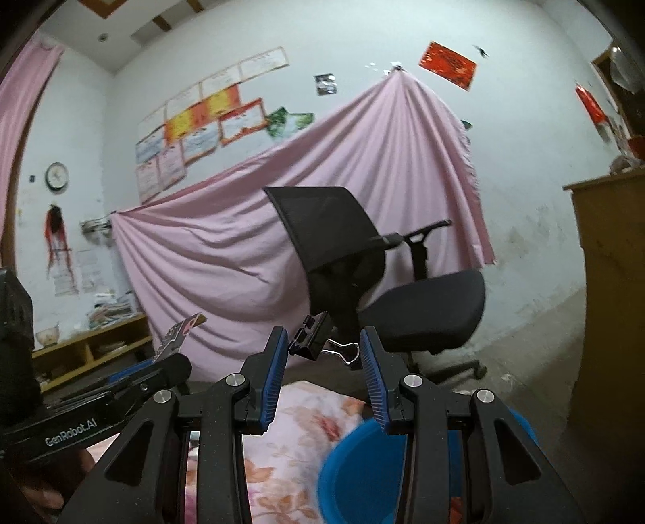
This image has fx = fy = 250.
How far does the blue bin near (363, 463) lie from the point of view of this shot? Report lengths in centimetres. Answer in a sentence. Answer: The camera is separated from the blue bin near (363, 463) by 27.2 centimetres.
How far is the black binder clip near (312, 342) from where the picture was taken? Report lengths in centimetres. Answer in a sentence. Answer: The distance from the camera to the black binder clip near (312, 342) is 11.6 centimetres.
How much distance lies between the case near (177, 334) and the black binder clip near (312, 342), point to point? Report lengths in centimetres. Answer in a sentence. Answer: The black binder clip near (312, 342) lies at a distance from the case near (177, 334) of about 11.1 centimetres.
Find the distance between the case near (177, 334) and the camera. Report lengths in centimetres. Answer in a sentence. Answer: Measured from the camera, the case near (177, 334) is 15.8 centimetres away.
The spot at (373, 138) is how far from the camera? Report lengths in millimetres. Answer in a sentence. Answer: Seen from the camera, the spot at (373, 138) lies at a depth of 1012 millimetres.
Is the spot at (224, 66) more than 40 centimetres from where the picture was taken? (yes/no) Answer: yes
